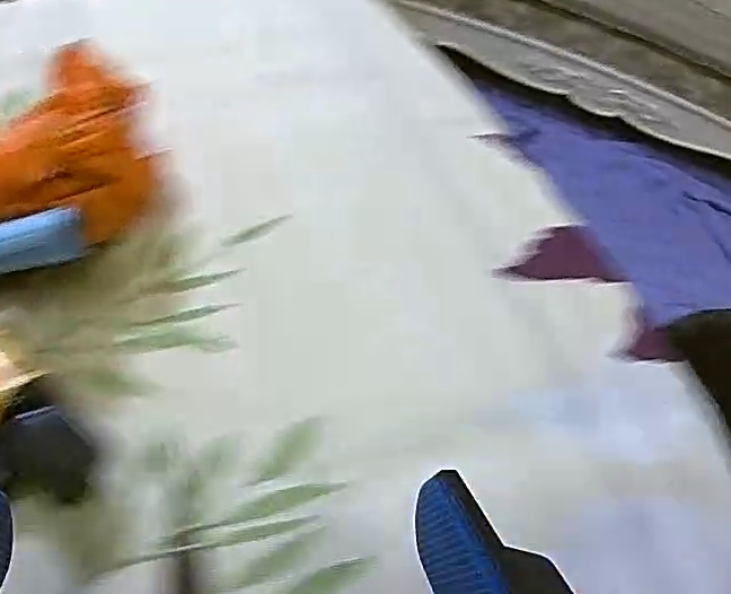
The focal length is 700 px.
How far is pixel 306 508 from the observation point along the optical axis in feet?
0.50

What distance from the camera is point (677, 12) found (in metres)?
1.30

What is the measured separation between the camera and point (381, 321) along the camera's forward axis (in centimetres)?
19.5

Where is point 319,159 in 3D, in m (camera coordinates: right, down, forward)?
(-0.016, -0.049, 0.247)

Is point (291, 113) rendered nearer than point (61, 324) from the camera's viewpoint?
No

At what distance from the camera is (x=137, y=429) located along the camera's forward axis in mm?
158

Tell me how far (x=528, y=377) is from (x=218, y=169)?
4.95 inches

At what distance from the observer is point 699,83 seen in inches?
54.96

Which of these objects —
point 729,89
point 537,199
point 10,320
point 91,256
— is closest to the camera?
point 10,320

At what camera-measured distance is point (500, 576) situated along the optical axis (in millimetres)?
90

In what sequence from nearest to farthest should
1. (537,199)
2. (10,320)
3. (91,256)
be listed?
(10,320) → (91,256) → (537,199)

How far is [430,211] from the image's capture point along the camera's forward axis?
0.766ft

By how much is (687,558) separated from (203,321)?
145 millimetres

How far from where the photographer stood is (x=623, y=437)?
0.588 ft

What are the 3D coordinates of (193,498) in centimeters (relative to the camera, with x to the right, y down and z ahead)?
(-3.8, 4.5, 14.7)

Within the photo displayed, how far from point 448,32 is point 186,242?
1519mm

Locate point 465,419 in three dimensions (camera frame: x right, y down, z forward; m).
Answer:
(0.026, 0.031, 0.175)

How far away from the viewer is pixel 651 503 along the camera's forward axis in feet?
0.54

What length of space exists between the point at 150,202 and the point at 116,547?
118 millimetres

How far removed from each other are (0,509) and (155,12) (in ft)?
0.98

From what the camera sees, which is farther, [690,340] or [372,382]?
[690,340]

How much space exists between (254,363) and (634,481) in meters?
0.11

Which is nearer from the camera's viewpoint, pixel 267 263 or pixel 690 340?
pixel 267 263
